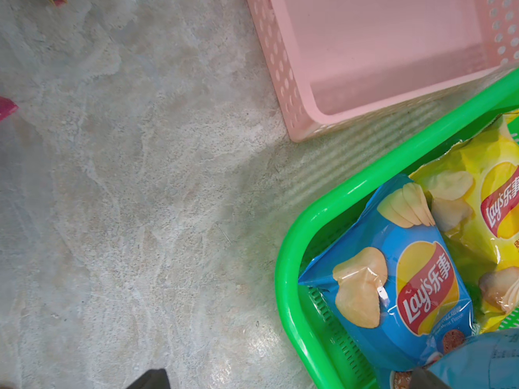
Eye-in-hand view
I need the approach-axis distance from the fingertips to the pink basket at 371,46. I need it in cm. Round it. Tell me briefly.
Around 29 cm to go.
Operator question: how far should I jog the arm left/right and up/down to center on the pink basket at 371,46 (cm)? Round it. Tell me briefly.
9 cm right and 13 cm up, roughly.
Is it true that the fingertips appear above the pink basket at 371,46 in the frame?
No.
